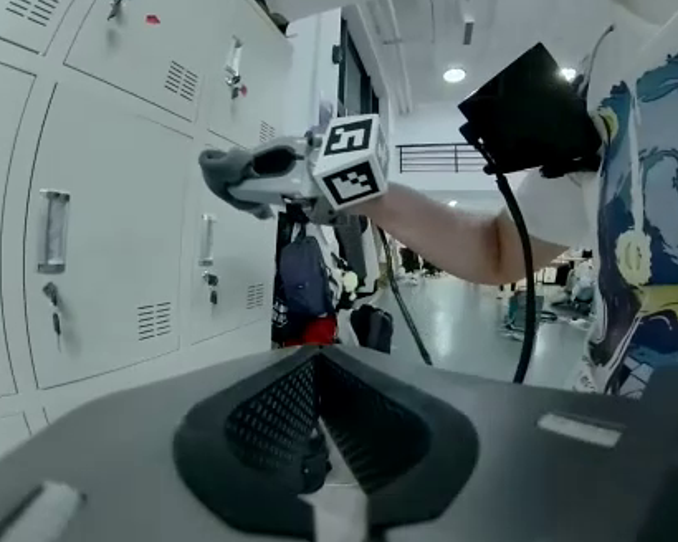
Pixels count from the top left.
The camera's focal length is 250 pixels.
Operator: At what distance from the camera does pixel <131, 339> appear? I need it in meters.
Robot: 0.34 metres.
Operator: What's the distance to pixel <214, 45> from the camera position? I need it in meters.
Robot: 0.36 metres.
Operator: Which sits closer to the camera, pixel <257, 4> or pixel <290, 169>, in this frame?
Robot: Pixel <290, 169>.
